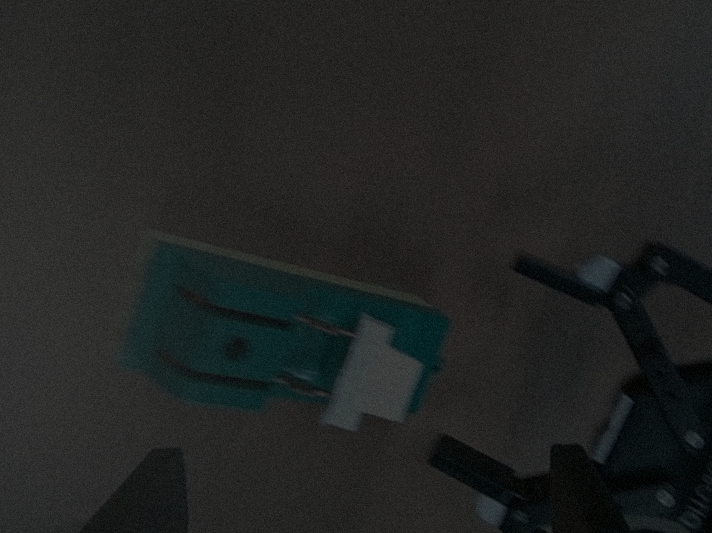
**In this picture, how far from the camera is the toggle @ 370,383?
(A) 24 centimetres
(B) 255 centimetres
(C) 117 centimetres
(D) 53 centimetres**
(A) 24 centimetres

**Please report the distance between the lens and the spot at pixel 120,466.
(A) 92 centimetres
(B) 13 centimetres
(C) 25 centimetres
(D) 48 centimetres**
(C) 25 centimetres

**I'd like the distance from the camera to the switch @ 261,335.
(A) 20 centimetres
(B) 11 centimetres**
(A) 20 centimetres

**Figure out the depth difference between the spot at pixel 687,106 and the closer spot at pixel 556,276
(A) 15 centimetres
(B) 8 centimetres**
(B) 8 centimetres

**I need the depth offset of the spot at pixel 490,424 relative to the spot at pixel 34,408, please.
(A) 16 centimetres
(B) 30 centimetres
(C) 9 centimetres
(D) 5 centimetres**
(C) 9 centimetres

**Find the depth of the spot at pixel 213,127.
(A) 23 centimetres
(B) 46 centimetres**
(A) 23 centimetres

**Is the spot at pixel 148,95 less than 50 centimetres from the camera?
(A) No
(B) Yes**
(B) Yes

